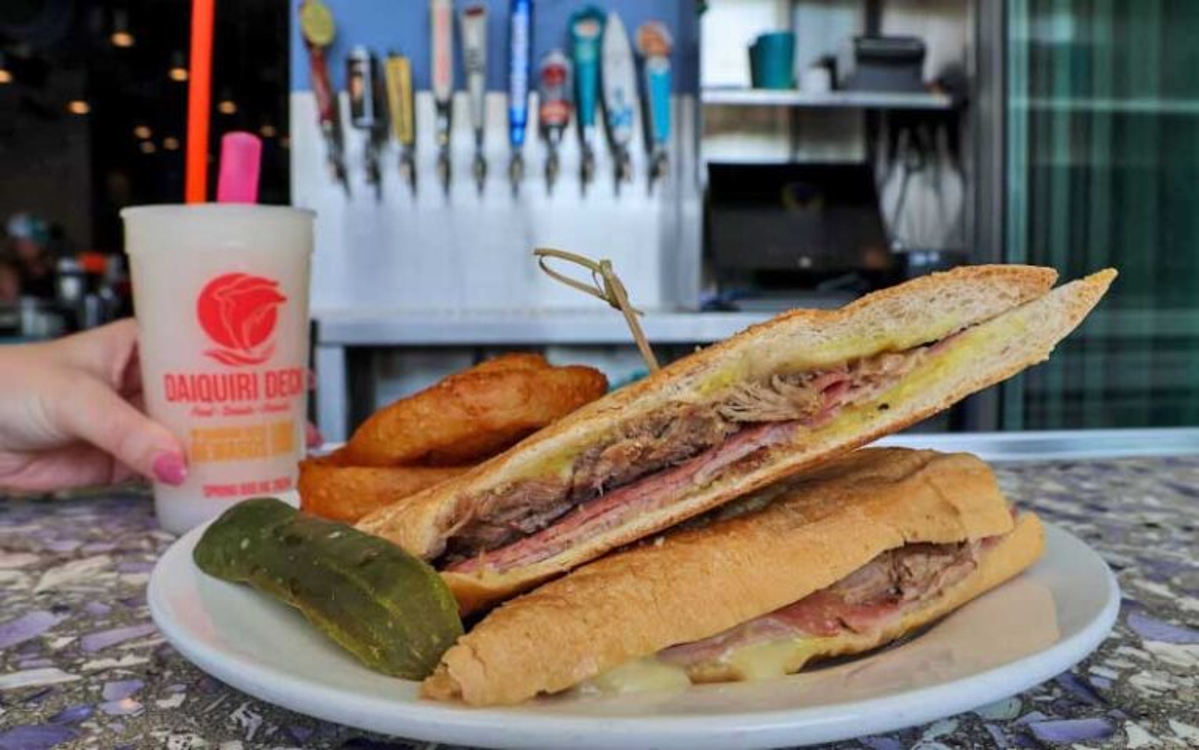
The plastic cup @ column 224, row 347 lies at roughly 22.8in from the camera.
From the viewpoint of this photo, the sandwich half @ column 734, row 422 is 19.1in away.
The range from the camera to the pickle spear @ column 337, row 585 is 16.7in.
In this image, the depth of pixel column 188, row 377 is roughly 22.9in.
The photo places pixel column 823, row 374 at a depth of 19.5in.
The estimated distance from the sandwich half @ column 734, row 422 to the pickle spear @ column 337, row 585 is 5.2in.
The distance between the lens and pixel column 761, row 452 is 18.8in.
